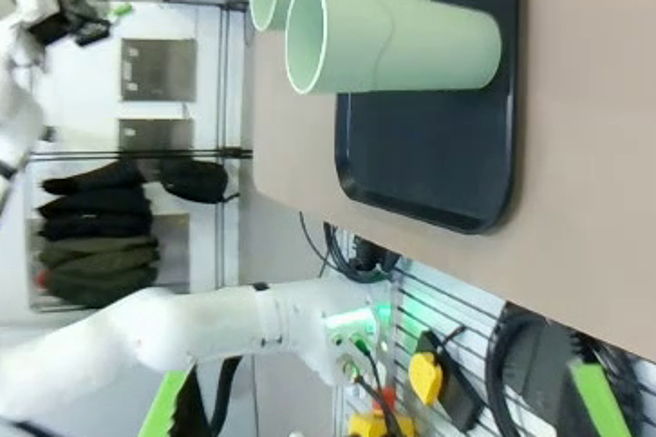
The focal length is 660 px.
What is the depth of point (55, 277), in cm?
380.5
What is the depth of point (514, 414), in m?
0.741
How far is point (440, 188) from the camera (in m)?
0.612
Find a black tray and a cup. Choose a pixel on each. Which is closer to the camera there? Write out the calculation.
Black tray: at (429, 156), depth ≈ 62.4 cm
Cup: at (356, 38), depth ≈ 44.9 cm
Comparison: 44.9 < 62.4
Closer: cup
